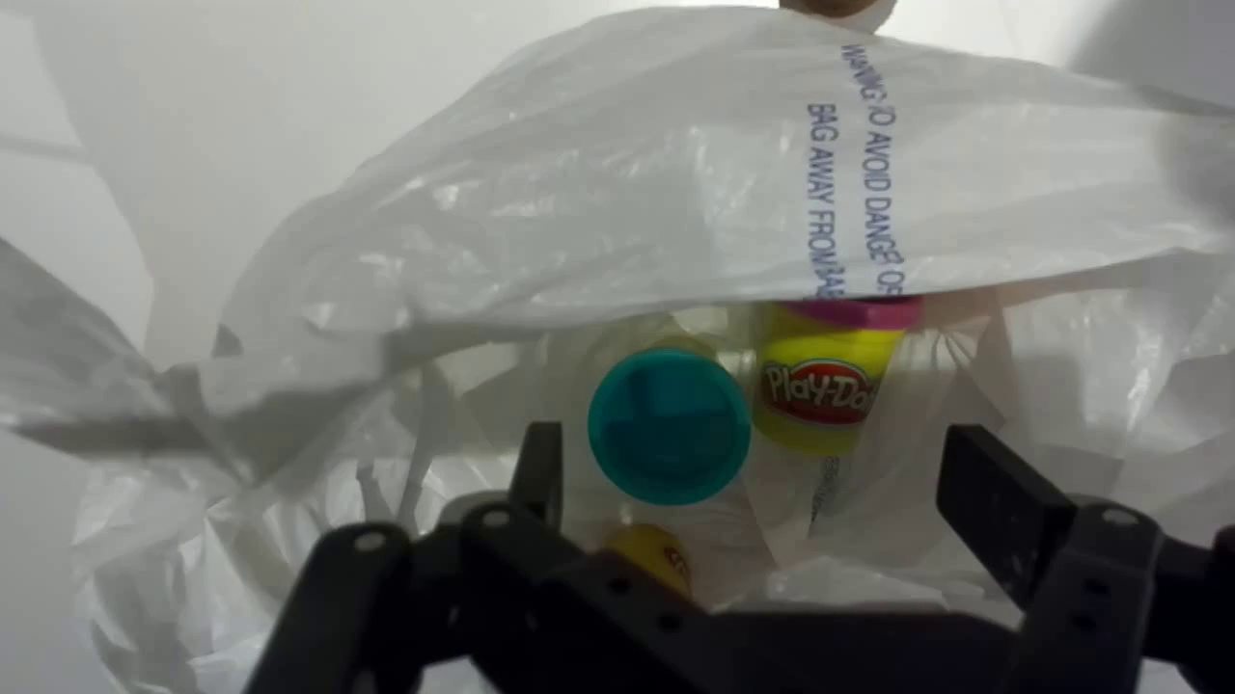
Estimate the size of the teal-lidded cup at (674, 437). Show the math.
Physical size ≈ 5.3 cm
Edge pixels: (633, 353), (705, 498)
Size in the image = √((705 - 633)² + (498 - 353)²) = 162 px
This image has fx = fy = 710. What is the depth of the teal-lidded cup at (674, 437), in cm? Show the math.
Depth = focal length · physical size / size in the image = 710 · 5.3 / 162 = 23.2 cm
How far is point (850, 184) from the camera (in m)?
0.148
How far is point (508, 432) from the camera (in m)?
0.288
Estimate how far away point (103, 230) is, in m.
0.300
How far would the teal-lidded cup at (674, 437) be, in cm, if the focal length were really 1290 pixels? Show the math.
Depth = focal length · physical size / size in the image = 1290 · 5.3 / 162 = 42.2 cm
